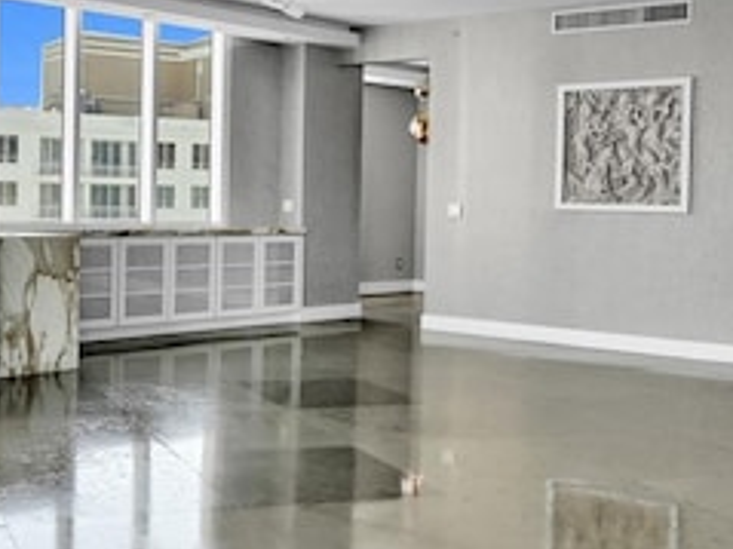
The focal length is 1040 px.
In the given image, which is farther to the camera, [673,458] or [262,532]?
[673,458]

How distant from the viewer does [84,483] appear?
15.1 feet

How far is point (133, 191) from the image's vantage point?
9.90 meters

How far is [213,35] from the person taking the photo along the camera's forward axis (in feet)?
34.4

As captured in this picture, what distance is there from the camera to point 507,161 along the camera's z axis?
34.2 ft

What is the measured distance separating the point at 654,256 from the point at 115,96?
508 centimetres

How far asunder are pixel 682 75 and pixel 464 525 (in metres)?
6.24

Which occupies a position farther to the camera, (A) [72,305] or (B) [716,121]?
(B) [716,121]

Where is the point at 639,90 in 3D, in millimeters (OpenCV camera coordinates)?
(2361, -1652, 9640)

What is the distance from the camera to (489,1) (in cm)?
971

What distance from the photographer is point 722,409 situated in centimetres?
711

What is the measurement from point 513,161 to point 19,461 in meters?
6.61

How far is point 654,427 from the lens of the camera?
21.1 ft

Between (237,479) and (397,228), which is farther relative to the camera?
(397,228)

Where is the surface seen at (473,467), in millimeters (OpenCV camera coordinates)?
(486, 918, 5257)

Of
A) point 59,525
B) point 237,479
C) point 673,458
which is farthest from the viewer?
point 673,458

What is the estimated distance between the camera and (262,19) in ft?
32.6

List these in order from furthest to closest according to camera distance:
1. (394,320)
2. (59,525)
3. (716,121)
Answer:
1. (394,320)
2. (716,121)
3. (59,525)

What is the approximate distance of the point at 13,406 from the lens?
6135 mm

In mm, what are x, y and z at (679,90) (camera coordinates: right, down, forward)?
(2641, -1612, 9450)

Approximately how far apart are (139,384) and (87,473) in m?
2.34

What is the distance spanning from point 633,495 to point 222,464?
1848 mm

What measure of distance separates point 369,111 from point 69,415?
908cm
